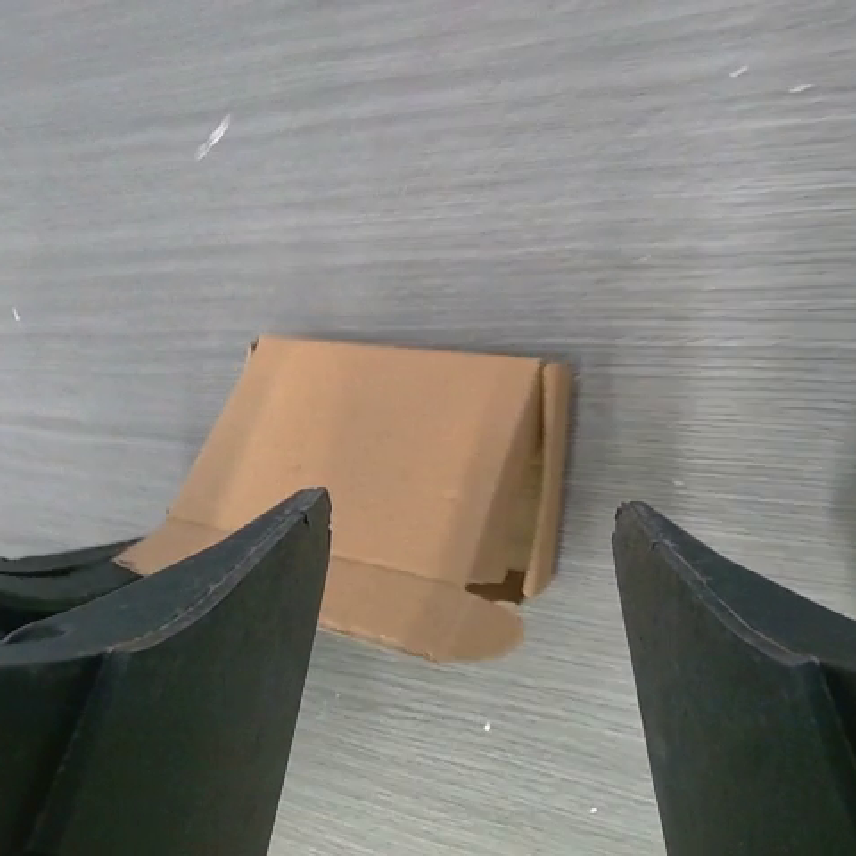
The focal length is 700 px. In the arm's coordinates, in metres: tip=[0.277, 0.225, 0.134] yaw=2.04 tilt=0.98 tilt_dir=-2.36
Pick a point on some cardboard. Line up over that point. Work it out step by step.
Cardboard: pixel (437, 446)
Spot straight below the gripper: (606, 487)
Offset right in the image ≈ -0.044 m
Offset up in the image ≈ 0.015 m
Image right, in the arm's axes = (cos(yaw), sin(yaw)) = (cos(2.04), sin(2.04)) = (-0.452, 0.892)
Image up, in the arm's axes = (-sin(yaw), cos(yaw)) = (-0.892, -0.452)
Move = offset right * image right + offset up * image up = -0.044 * (-0.452, 0.892) + 0.015 * (-0.892, -0.452) = (0.007, -0.046) m
Goal = tip + move = (0.277, 0.225) + (0.007, -0.046) = (0.284, 0.179) m
Length of the move = sqrt(0.007^2 + (-0.046)^2) = 0.047 m
Already lined up (within 0.02 m)? 0.047 >= 0.02, so no
